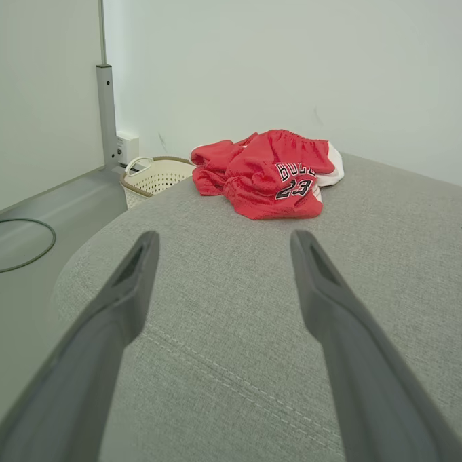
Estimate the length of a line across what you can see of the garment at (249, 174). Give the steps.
True span: about 19.7 cm
Edges: (193, 177), (342, 171)
Span in pixels = sqrt((342 - 193)^2 + (177 - 171)^2) = 149 px
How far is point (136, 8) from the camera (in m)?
0.860
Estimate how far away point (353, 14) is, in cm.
62.1
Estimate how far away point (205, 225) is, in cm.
34.1
